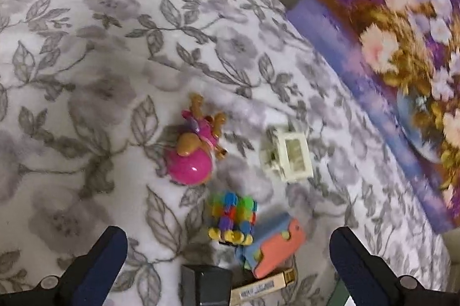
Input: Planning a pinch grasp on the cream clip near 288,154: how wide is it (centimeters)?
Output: Roughly 5.4 centimeters.
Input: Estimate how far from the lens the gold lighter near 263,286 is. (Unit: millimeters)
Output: The gold lighter near 263,286 sits about 208 millimeters away.
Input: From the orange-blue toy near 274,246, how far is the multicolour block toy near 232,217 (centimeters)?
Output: That's roughly 5.7 centimeters.
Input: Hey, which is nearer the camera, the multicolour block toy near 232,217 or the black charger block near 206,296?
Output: It's the black charger block.
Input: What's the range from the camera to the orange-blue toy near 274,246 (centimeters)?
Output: Approximately 22.6 centimeters.
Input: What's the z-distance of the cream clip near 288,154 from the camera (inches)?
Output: Estimated at 10.8 inches.
